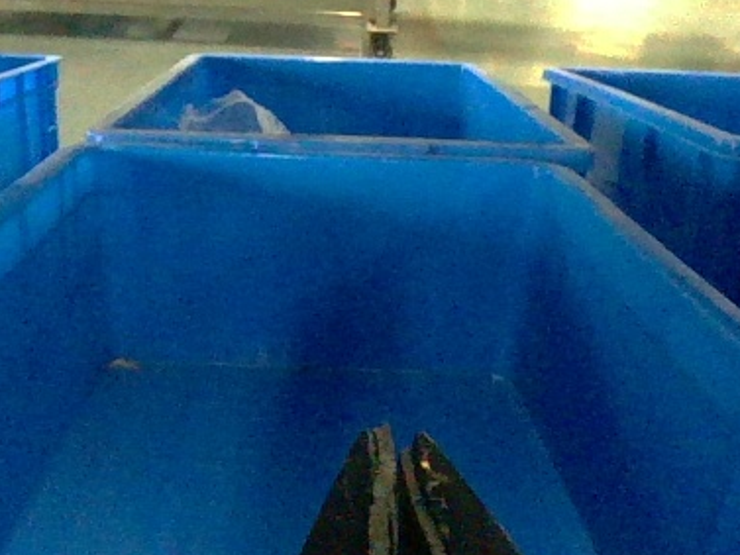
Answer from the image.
Prompt: I'd like to know the distance between the surface at column 124, row 132 and the surface at column 689, row 546. (Unit: centimeters) No need to be exact. Tell me briefly.
Response: Approximately 41 cm.

Prompt: Kindly provide the distance between the surface at column 517, row 320 and the surface at column 574, row 283. (Unit: centimeters) No need to be exact. Answer in a sentence.
Response: The distance is about 9 cm.

Prompt: which is nearer, the surface at column 517, row 320 or the surface at column 574, row 283
Answer in a sentence.
Response: That would be the surface at column 574, row 283.

Prompt: Let me check the distance from the surface at column 691, row 242 to the surface at column 14, row 248. (Unit: centimeters) No need to be exact. Answer in a sentence.
Response: That's roughly 48 cm.

